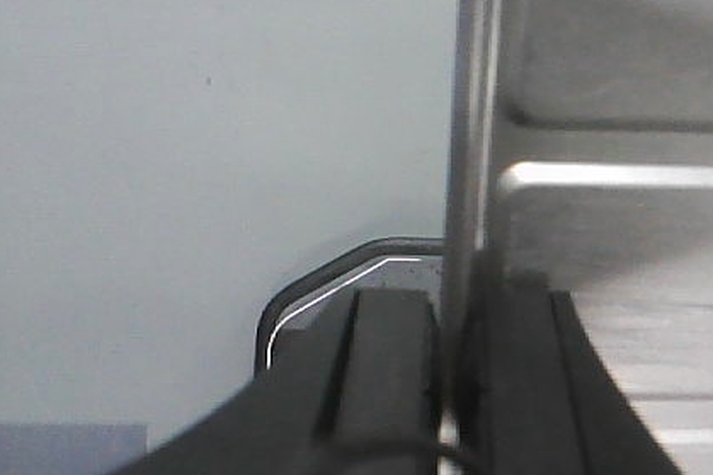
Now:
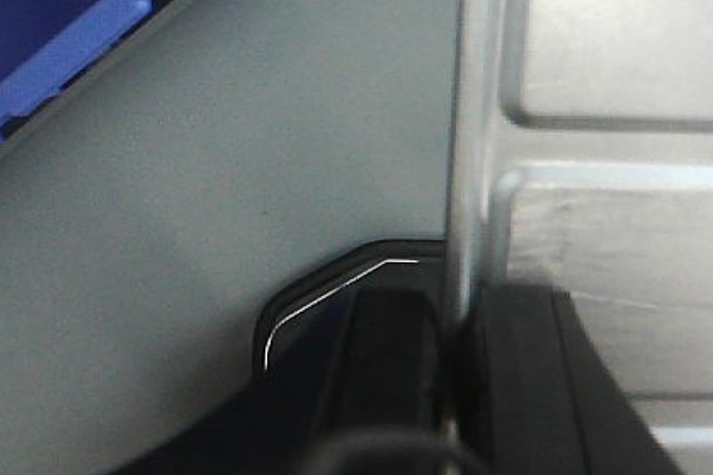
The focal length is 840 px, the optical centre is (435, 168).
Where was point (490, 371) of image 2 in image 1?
on the gripper
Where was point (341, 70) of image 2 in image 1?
[340, 71]
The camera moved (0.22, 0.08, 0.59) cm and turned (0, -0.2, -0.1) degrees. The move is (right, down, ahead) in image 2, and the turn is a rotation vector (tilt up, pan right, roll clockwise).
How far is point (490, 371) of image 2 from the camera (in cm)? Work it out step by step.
Same point in image 1: it moves with the camera, so can't triangulate
Depth by eye ≈ 9.3 cm
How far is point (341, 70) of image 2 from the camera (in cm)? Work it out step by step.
Same point in image 1: (340, 71)
Lens distortion: small
With the camera's turn undone = (340, 71) rotated by (0, 0.2, 0.1) degrees = (343, 71)
Disparity in x = 343 - 341 = 2 px, too small to triangulate
Depth by eye ≈ 92.1 cm
